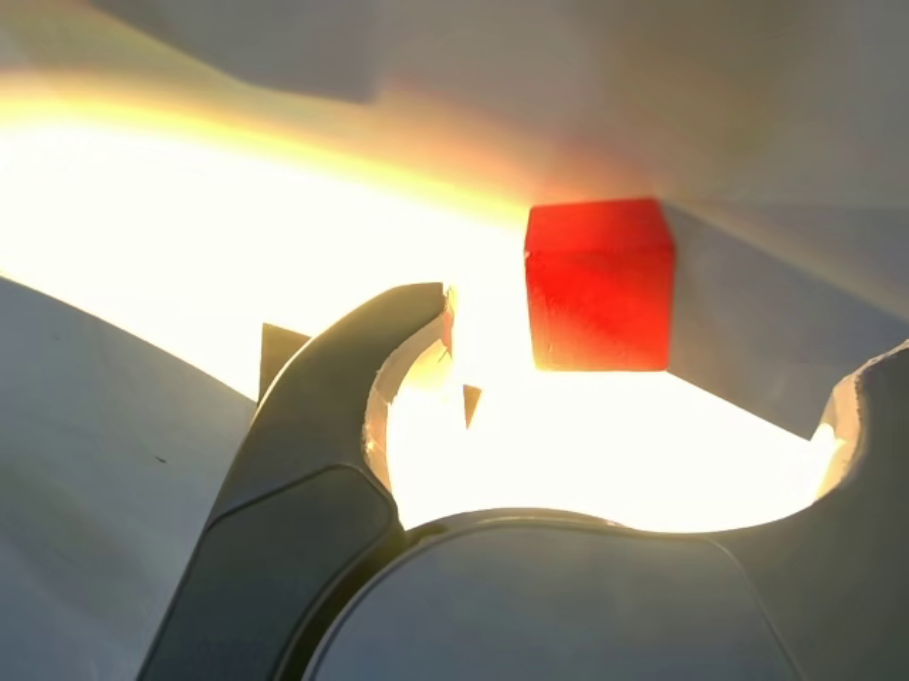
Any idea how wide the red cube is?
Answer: 38 mm
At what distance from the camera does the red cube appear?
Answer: 147 mm
